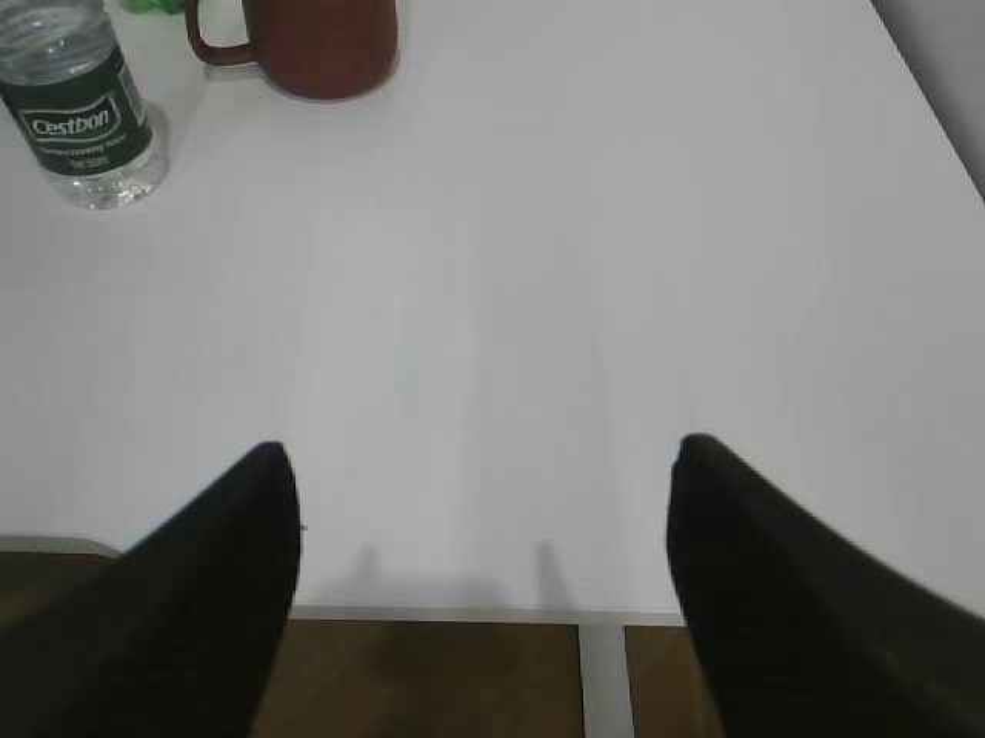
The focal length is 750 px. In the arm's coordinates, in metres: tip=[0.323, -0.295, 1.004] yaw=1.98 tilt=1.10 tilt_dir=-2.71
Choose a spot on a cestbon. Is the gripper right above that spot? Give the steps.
Cestbon: pixel (85, 116)
Where the gripper would land: (505, 732)
Error right in the image ≈ -0.174 m
Error up in the image ≈ 0.234 m
Image right, in the arm's axes = (cos(yaw), sin(yaw)) = (cos(1.98), sin(1.98)) = (-0.398, 0.917)
Image up, in the arm's axes = (-sin(yaw), cos(yaw)) = (-0.917, -0.398)
Move = error right × image right + error up × image up = -0.174 × (-0.398, 0.917) + 0.234 × (-0.917, -0.398) = (-0.145, -0.253) m
Goal = tip + move = (0.323, -0.295) + (-0.145, -0.253) = (0.178, -0.548) m
Distance to move = √((-0.145)² + (-0.253)²) = 0.292 m
Lined up (within 0.02 m)? 0.292 ≥ 0.02, so no
